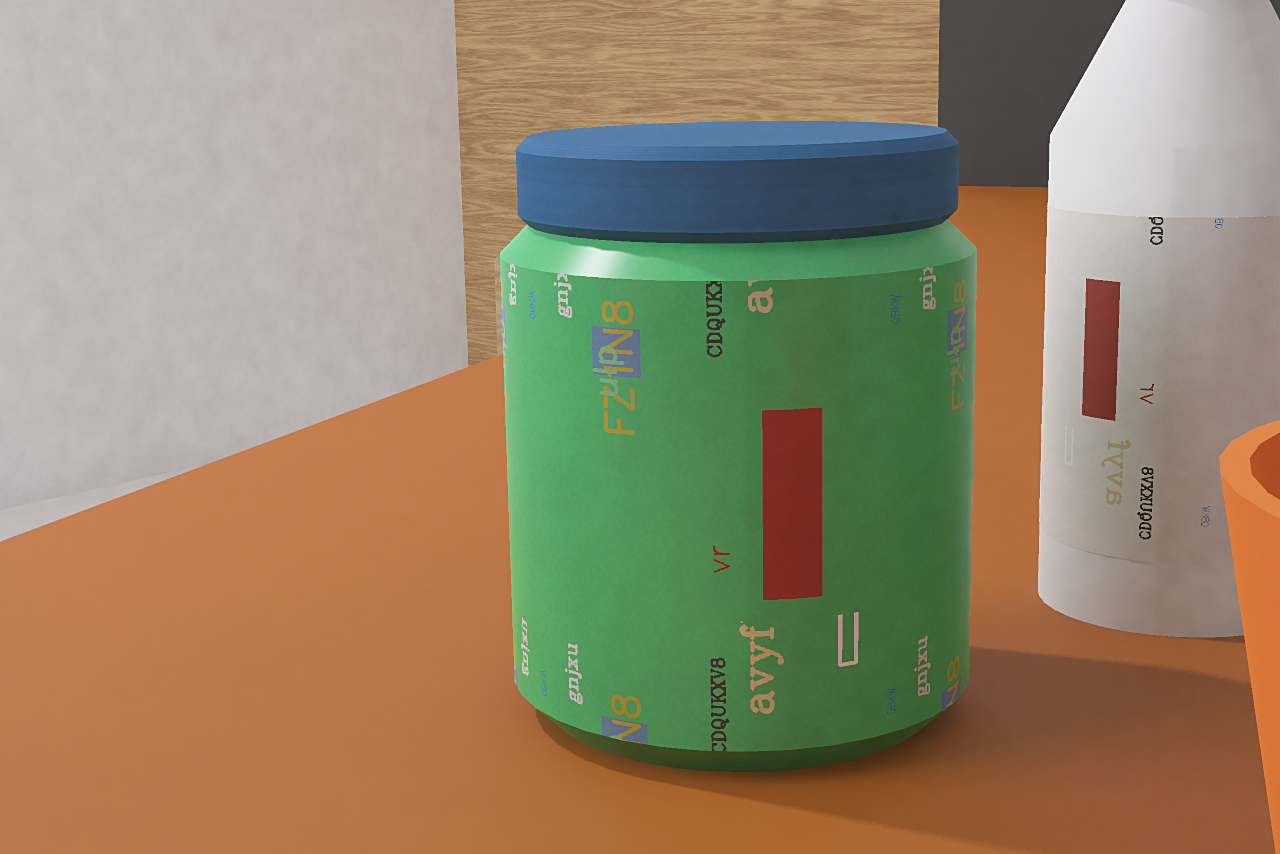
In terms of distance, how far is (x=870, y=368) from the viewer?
294mm

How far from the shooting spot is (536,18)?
425.7cm

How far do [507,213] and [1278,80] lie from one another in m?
4.114

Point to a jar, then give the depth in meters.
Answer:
(740,438), 0.292 meters

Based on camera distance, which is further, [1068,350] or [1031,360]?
[1031,360]

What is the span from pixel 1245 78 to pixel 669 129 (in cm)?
11.2

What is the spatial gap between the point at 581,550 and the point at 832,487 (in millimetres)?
42

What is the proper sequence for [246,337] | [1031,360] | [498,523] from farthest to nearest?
[246,337]
[1031,360]
[498,523]

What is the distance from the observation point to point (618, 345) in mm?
294

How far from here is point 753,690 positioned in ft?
0.986

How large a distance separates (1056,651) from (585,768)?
0.345 feet

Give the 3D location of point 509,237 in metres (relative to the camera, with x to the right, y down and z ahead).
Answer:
(-0.308, -0.447, 4.434)

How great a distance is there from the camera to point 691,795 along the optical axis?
301 mm

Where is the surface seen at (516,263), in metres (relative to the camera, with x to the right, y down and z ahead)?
(-0.020, -0.027, 0.310)

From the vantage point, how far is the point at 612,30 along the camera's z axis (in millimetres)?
4113

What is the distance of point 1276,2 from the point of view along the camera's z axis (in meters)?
1.258

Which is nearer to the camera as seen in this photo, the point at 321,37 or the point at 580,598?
the point at 580,598

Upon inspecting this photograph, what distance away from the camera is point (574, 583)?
12.15 inches
